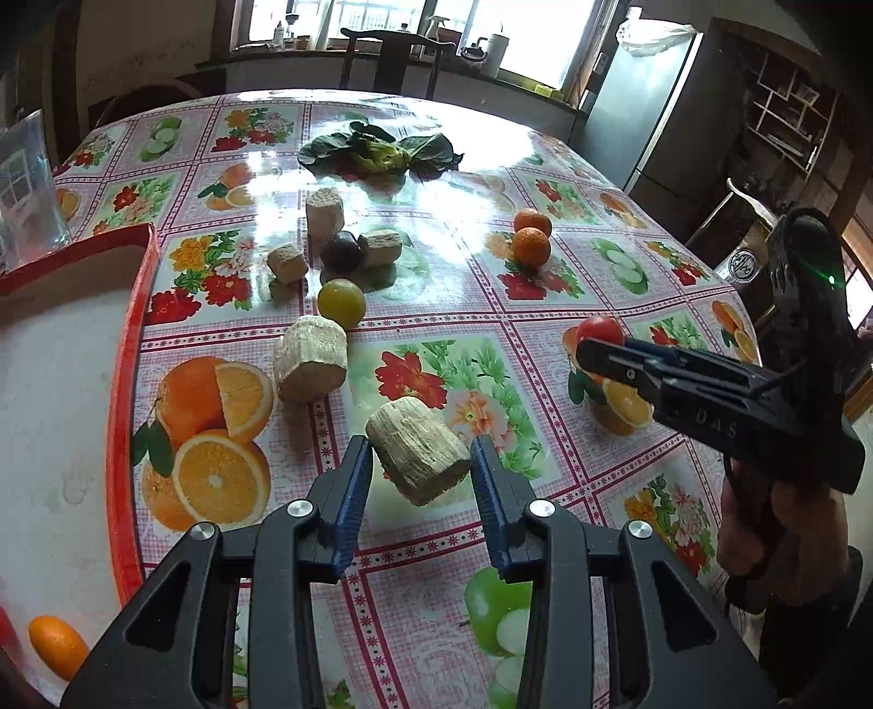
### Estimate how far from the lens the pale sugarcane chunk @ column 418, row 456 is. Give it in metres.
I'd estimate 0.107 metres.

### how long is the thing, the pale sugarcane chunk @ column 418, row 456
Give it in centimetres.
It's about 3.8 centimetres long.

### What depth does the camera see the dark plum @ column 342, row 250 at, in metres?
Maybe 0.198 metres.

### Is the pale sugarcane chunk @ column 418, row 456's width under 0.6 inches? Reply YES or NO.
NO

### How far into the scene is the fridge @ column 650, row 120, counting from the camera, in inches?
35.2 inches from the camera.

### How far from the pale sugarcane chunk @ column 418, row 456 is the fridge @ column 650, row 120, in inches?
Around 63.8 inches.

